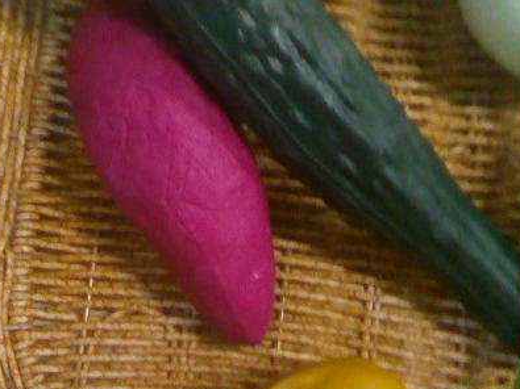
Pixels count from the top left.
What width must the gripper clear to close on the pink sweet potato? 4cm
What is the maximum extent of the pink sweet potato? 9cm
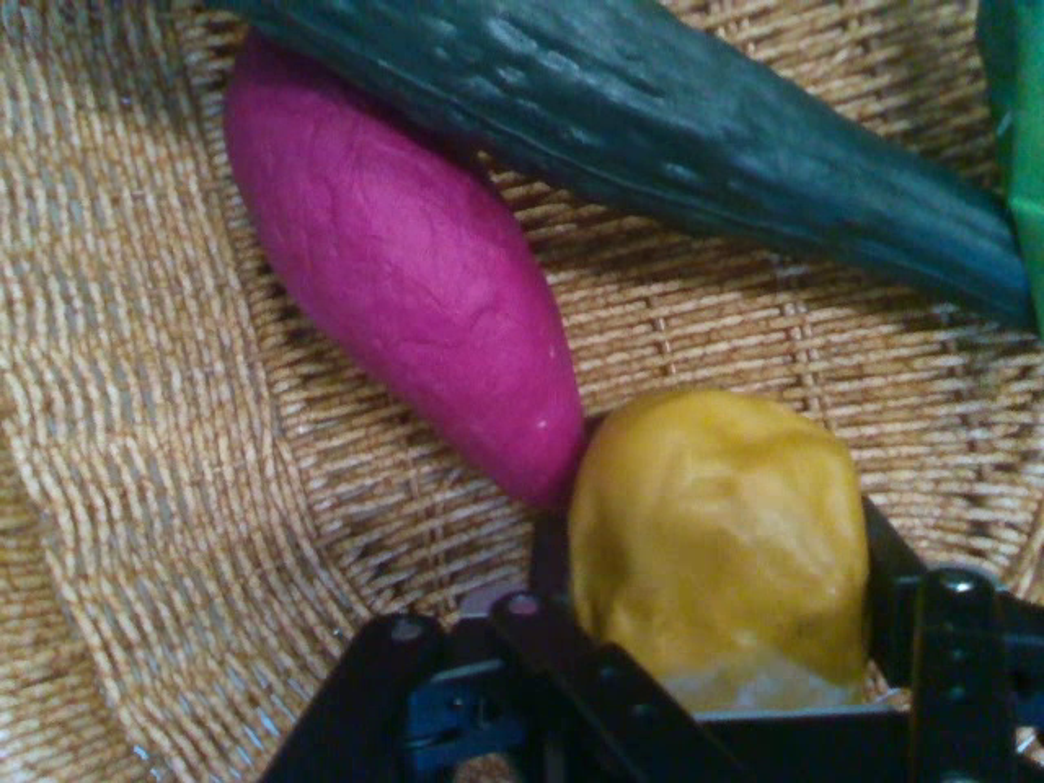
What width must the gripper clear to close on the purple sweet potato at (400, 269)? 4cm
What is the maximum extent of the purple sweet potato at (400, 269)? 9cm
